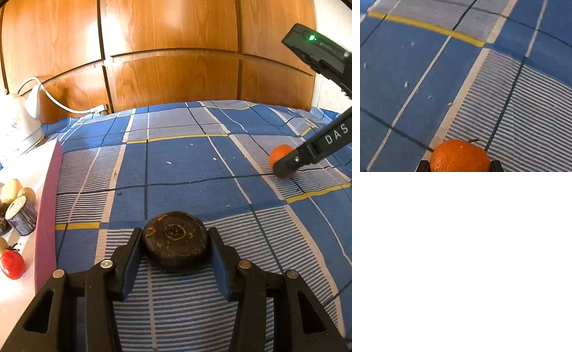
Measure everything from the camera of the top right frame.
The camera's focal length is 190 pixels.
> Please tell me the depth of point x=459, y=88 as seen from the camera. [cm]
About 15.8 cm.
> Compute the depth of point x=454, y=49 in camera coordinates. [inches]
7.0 in, roughly.
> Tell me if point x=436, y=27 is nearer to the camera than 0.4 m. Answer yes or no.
yes
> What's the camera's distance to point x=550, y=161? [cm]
Roughly 12.7 cm.
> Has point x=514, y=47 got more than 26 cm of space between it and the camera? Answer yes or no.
no
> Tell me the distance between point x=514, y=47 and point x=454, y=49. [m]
That's roughly 0.059 m.
